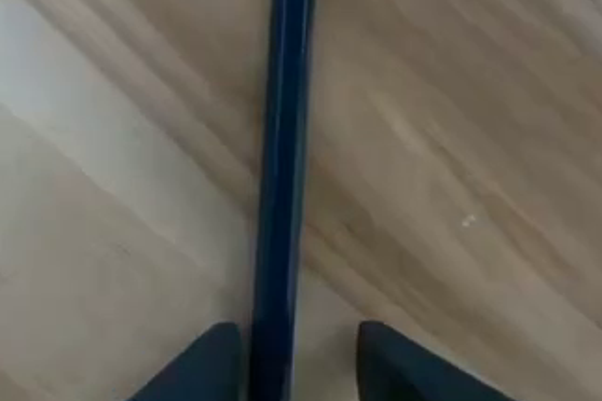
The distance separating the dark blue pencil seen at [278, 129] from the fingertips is 3.9 centimeters.
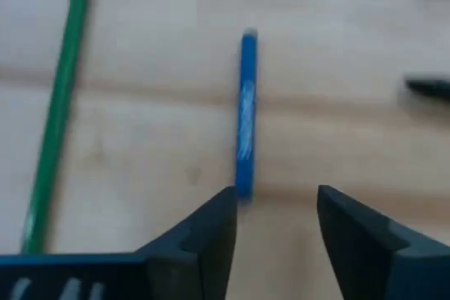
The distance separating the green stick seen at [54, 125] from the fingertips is 11.4 centimeters.
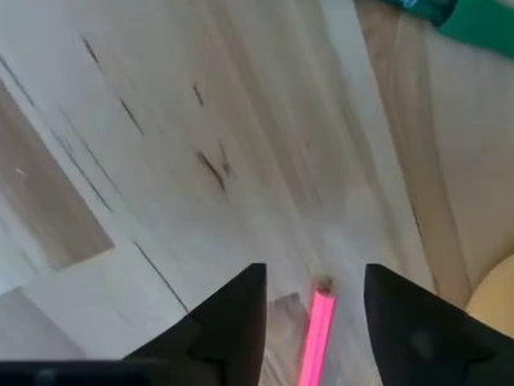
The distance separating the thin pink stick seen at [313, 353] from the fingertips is 4.9 centimeters.
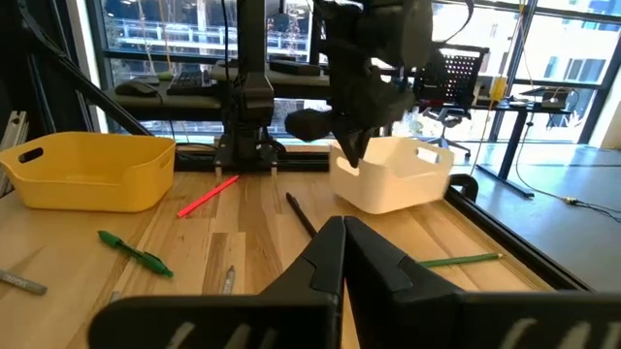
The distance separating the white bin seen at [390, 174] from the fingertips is 37.4 centimeters.
